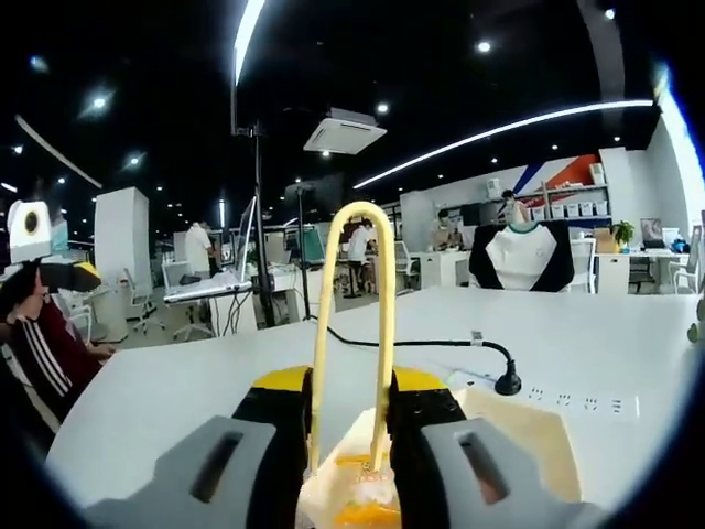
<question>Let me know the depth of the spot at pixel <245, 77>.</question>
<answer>1727 mm</answer>
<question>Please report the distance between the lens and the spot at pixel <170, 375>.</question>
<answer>285 mm</answer>
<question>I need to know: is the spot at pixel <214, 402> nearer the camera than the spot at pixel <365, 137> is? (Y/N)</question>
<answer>Y</answer>
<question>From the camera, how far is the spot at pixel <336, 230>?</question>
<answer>85 mm</answer>
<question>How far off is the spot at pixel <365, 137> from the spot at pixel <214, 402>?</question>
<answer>3386 mm</answer>
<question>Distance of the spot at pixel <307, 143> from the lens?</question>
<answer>3008 mm</answer>
